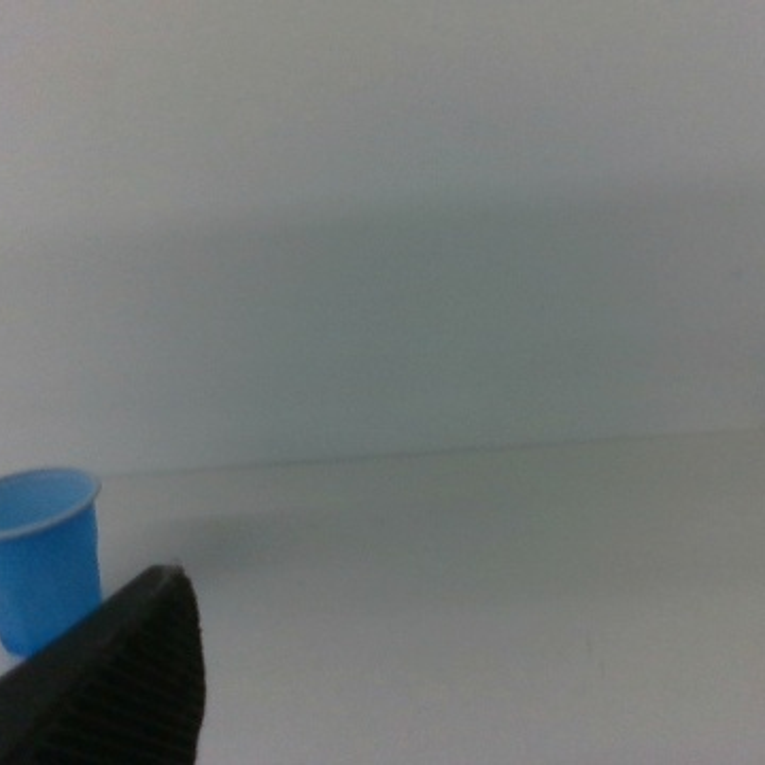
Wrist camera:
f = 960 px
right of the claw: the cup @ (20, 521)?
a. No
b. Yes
a. No

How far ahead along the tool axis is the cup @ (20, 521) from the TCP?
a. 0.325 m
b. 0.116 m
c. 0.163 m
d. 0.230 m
a. 0.325 m

